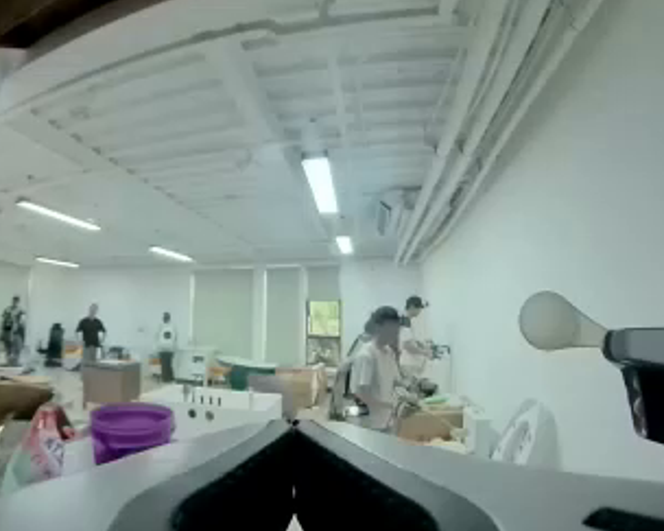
[INFO] measured depth of the spot at (538, 411): 164 cm
[INFO] closer to viewer the spot at (568, 289) vs the white scoop at (551, 326): the white scoop at (551, 326)
[INFO] 3D distance between the spot at (510, 44) and the white scoop at (551, 326): 145 cm
[INFO] farther from lens, the spot at (127, 289) or the spot at (335, 79): the spot at (127, 289)
[INFO] the spot at (44, 438) depth from viewpoint: 44 cm
[INFO] depth to the spot at (510, 44): 115 cm
